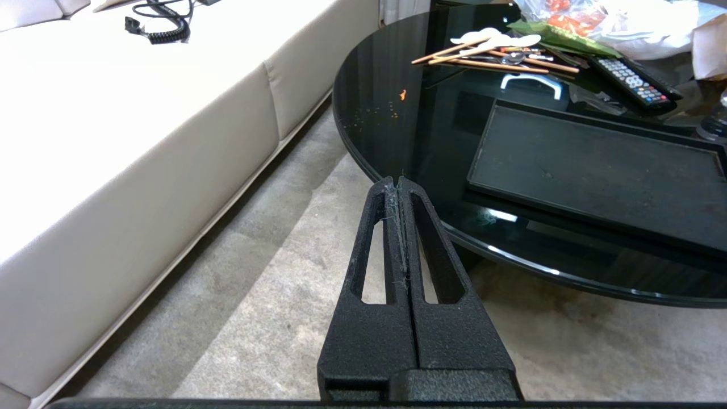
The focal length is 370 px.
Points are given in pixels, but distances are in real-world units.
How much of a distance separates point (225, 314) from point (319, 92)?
811 millimetres

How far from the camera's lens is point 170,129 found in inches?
28.23

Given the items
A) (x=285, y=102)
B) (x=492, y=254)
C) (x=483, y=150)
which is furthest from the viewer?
(x=285, y=102)

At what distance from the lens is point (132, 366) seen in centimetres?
82.5

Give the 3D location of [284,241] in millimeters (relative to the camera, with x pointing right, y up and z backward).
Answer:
(-227, -87, -1069)

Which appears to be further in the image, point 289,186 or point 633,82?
point 289,186

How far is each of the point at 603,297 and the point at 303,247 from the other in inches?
31.14

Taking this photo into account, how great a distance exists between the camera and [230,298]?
937 mm

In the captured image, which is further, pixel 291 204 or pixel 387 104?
pixel 291 204

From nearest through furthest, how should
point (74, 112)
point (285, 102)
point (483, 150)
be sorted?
point (483, 150) → point (74, 112) → point (285, 102)

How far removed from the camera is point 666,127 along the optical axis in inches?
25.18

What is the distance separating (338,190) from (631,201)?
84.0 centimetres

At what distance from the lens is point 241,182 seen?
1015mm

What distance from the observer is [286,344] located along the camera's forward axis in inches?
33.39

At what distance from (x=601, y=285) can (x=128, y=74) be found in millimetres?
1031

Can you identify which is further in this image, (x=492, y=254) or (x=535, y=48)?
(x=535, y=48)

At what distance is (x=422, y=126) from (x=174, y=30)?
80.6 cm

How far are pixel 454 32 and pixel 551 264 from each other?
0.72 meters

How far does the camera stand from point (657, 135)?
0.60m

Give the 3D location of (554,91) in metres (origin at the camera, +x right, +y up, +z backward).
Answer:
(0.380, 0.241, -0.732)

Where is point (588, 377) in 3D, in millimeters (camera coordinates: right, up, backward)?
(482, -354, -784)

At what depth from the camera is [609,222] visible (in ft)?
1.54

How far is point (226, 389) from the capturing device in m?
0.78
